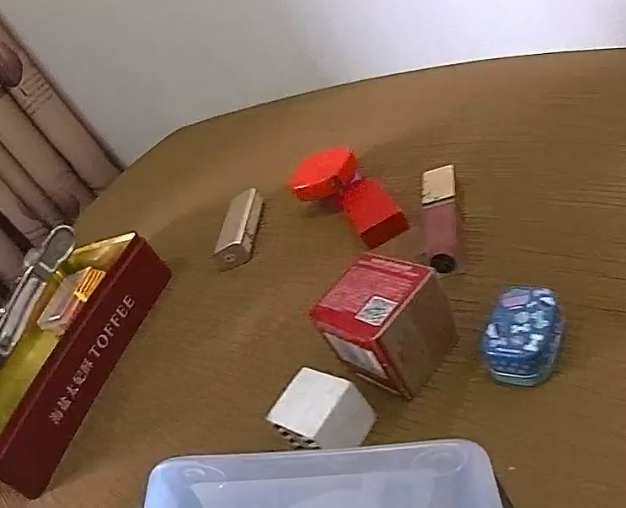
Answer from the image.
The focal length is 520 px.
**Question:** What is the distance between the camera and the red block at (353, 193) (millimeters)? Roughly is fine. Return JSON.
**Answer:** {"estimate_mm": 364}

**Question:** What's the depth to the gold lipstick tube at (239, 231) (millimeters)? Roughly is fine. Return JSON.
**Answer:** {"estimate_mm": 407}

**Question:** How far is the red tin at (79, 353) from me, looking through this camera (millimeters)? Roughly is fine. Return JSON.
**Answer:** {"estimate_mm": 366}

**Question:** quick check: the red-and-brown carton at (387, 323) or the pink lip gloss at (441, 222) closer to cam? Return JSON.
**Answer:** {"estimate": "red-and-brown carton"}

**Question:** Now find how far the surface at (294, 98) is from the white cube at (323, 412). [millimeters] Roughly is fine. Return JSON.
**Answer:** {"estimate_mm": 535}

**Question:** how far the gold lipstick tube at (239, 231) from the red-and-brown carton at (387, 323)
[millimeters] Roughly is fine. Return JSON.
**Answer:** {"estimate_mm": 225}

